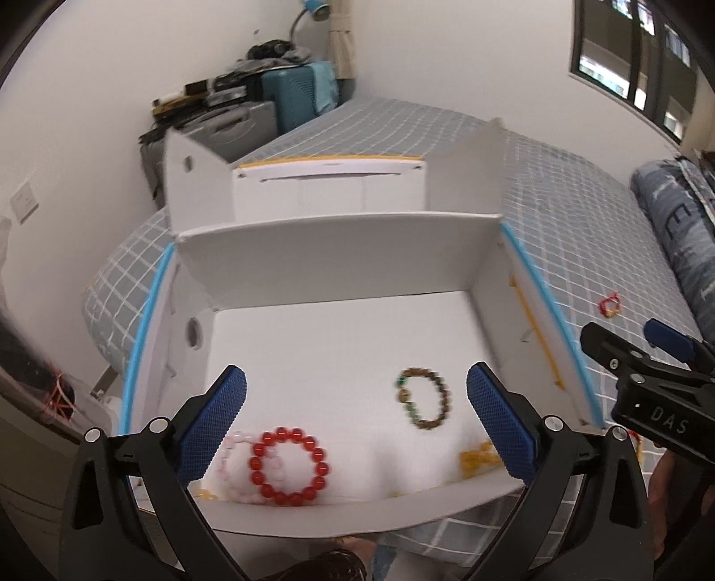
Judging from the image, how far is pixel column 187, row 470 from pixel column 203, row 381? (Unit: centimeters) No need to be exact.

23 centimeters

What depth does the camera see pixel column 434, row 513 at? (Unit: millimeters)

115 millimeters

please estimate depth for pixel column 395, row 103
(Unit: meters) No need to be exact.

1.00 meters

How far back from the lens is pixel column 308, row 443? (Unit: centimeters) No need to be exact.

22 centimeters

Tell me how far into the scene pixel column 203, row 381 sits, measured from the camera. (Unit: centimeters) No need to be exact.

25 centimeters

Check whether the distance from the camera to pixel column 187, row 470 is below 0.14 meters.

yes

